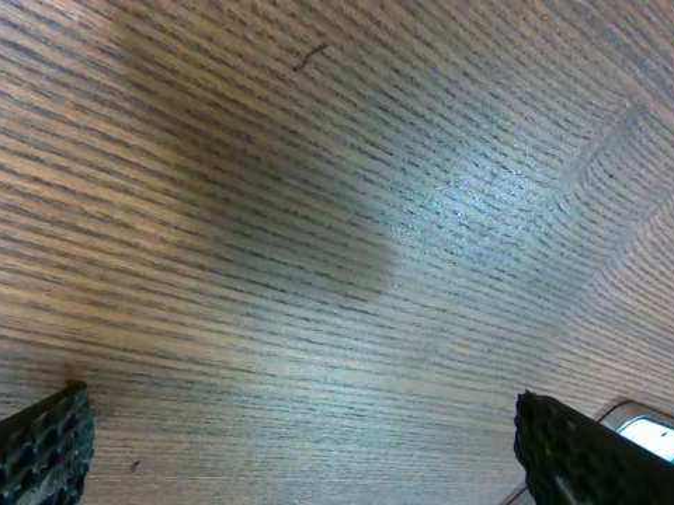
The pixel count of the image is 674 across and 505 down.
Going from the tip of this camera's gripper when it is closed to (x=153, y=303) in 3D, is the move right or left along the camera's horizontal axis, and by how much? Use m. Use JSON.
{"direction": "left", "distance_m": 0.030}

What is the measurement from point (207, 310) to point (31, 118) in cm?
4.7

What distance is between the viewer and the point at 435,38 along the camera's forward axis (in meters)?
0.082

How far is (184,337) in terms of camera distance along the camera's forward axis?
0.315 ft

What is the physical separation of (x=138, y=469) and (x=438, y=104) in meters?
0.111

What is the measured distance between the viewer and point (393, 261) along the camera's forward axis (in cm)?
10.6

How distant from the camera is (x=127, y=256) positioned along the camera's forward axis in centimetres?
8.2

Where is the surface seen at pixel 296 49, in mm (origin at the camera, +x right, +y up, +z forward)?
(-7, 33, 74)

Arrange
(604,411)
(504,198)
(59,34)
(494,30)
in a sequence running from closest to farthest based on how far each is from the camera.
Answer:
(59,34) → (494,30) → (504,198) → (604,411)

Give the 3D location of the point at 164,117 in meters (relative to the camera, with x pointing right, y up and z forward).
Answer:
(-0.028, 0.022, 0.072)

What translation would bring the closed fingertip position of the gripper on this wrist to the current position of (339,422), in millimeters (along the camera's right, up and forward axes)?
(7, -15, 37)

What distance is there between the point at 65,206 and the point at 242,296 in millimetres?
38

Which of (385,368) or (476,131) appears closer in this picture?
(476,131)

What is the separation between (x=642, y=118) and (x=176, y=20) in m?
0.106

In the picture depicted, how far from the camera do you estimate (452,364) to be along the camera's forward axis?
136mm

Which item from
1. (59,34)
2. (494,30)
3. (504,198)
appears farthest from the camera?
(504,198)

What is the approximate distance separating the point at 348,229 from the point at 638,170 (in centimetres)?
8.1

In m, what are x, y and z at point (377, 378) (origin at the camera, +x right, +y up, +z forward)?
(0.011, -0.035, 0.127)

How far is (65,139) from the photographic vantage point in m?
0.068

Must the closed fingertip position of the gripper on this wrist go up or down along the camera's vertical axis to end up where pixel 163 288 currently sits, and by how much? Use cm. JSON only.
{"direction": "up", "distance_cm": 2.7}

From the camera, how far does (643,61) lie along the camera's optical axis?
10.2cm

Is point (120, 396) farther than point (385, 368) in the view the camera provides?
No

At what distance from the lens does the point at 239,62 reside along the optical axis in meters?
0.072

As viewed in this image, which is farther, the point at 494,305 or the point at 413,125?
the point at 494,305

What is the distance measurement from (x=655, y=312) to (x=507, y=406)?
61mm

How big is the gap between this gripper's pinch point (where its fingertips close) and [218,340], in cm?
2.5

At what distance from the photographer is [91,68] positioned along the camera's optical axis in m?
0.065
